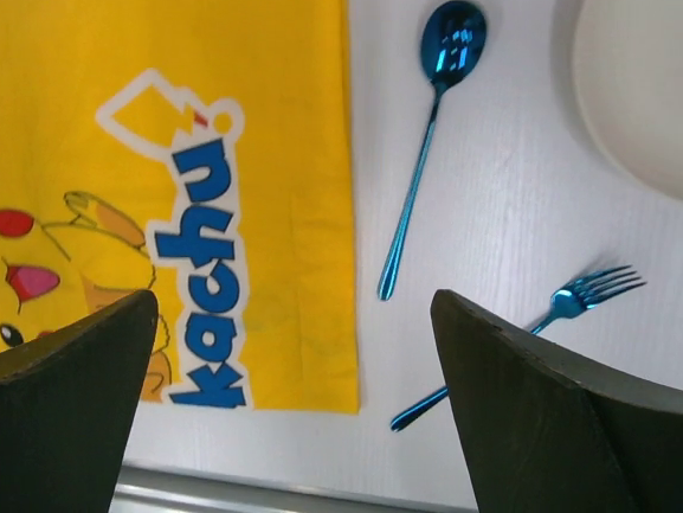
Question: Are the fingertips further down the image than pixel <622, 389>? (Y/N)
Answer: N

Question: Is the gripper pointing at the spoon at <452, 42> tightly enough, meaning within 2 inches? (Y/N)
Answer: N

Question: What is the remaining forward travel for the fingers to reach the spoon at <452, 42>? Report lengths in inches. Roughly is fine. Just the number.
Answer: 7

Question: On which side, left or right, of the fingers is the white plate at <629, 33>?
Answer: right

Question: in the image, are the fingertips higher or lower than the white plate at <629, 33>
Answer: lower

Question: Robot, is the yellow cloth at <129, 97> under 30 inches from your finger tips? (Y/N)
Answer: Y

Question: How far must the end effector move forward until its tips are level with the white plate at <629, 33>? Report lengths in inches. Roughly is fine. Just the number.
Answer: 7

